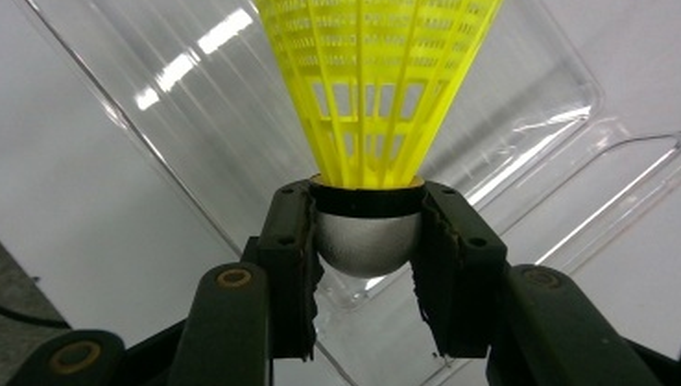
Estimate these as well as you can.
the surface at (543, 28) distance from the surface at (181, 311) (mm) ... 200
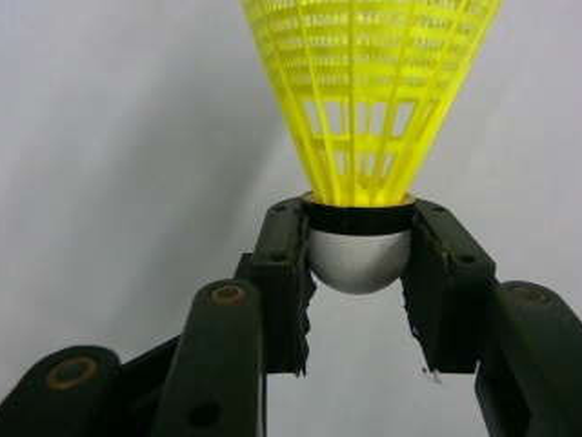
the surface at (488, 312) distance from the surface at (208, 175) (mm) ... 147
